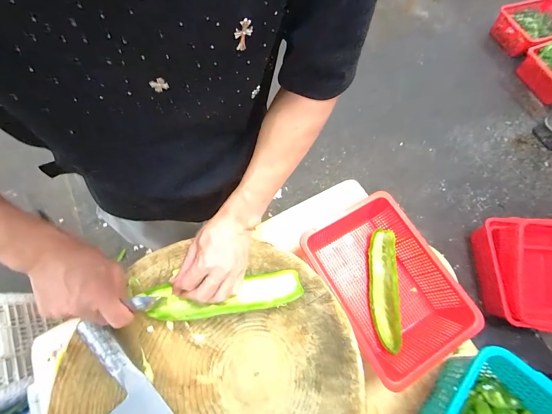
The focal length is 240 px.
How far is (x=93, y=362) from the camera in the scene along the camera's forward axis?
341mm

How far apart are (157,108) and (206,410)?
1.285 feet

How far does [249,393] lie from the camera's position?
0.340m

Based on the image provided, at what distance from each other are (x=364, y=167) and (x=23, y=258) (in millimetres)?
1540

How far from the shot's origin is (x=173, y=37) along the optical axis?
19.0 centimetres

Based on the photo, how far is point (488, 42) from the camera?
6.193ft

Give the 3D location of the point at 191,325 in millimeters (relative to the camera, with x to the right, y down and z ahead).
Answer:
(-127, 178, 367)

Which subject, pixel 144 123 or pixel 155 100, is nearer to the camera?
pixel 155 100

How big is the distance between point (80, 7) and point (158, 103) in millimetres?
96

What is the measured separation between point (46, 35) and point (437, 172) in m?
1.706

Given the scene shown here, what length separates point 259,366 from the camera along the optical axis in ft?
1.151

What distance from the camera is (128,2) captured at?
6.34 inches

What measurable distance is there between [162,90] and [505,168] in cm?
205.4

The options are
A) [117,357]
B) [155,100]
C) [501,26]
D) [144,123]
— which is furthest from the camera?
[501,26]

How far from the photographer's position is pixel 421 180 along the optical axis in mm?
1522

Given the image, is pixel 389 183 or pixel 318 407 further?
pixel 389 183

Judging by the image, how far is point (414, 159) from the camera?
161.3cm

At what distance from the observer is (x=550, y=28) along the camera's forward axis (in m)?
1.720

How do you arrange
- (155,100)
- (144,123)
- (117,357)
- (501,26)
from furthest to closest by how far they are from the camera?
1. (501,26)
2. (117,357)
3. (144,123)
4. (155,100)

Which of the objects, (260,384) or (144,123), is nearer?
(144,123)

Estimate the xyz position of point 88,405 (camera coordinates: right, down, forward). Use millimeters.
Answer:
(-251, 266, 326)

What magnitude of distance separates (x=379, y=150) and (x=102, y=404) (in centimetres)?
164.4

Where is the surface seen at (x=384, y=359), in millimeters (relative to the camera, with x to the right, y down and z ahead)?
(205, 288, 460)
